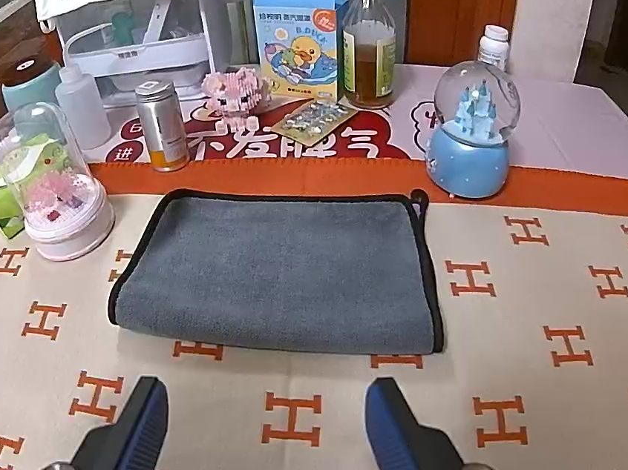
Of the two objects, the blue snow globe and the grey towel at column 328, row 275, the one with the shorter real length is the blue snow globe.
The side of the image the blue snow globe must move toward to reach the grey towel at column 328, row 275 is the left.
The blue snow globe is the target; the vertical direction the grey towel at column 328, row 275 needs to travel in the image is up.
